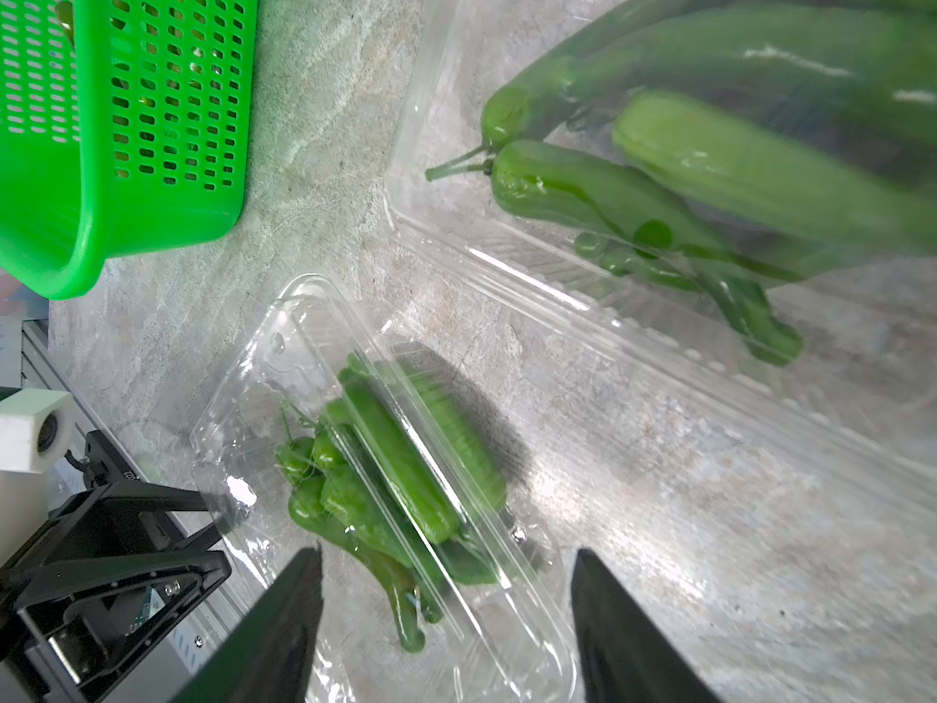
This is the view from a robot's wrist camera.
Question: On which side should I place a label so it sits over the bright green basket located at (x=89, y=144), right or left?
Answer: left

Question: Viewed in portrait after a clockwise quarter-turn, does the bright green basket located at (x=89, y=144) lie toward the bottom or top?
Answer: top

